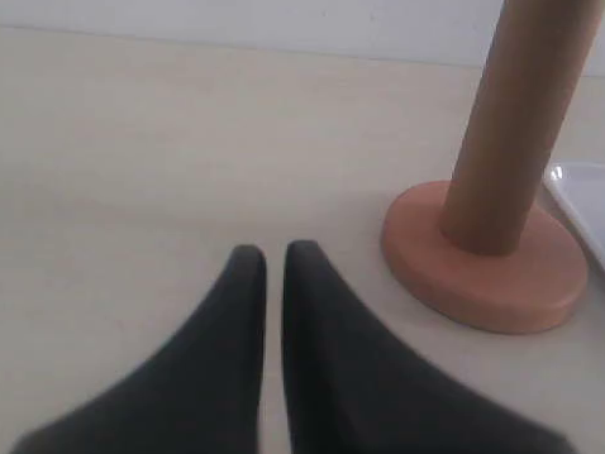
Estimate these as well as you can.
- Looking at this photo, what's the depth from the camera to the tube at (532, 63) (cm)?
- roughly 32.3 centimetres
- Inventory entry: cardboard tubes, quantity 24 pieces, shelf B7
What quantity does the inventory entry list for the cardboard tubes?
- The entry lists 24 pieces.
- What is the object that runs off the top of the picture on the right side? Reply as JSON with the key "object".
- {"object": "brown cylinder on a round base"}
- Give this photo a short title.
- Robot gripper over a tabletop
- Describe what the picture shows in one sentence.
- Two dark gripper fingers reach over a pale tabletop, with a brown cylinder on a round reddish-brown base standing to the right.
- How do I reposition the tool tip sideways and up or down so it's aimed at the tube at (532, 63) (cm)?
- 13.1 centimetres right; 0.0 centimetres up
